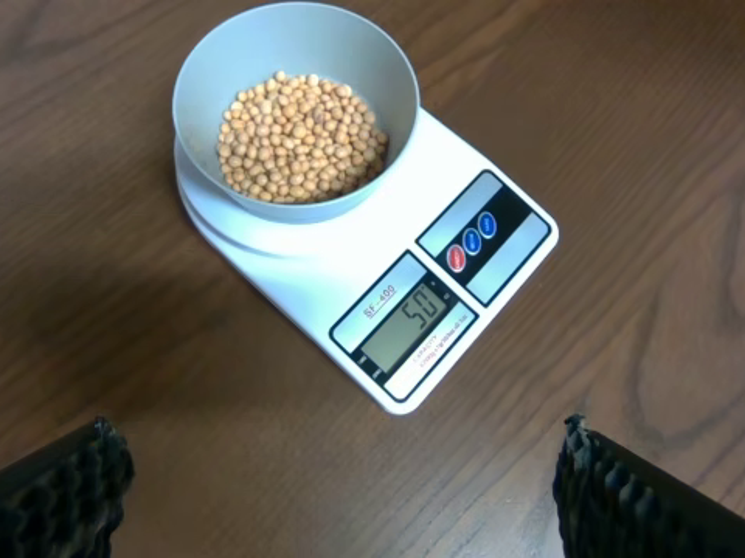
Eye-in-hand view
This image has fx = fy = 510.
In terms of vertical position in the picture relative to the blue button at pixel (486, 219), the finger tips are further down.
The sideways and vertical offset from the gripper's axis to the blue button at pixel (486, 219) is 83 mm right and 27 mm down.
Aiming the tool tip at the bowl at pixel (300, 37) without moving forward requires 26 mm left and 70 mm up.
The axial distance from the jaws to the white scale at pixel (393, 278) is 184 mm.
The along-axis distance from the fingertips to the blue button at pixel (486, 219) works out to 214 mm.
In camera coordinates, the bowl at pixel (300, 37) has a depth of 279 mm.
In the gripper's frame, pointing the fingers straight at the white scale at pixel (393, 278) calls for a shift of 26 mm right and 52 mm down.
